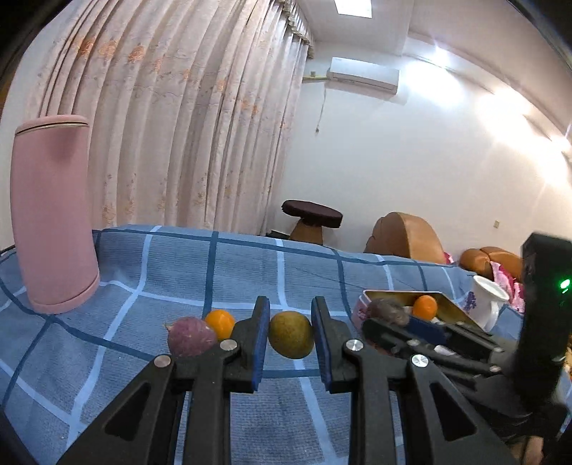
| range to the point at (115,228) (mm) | 281 |
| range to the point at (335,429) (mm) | 137 |
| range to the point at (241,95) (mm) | 1277 |
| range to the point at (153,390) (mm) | 50 |
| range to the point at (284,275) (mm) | 328 |
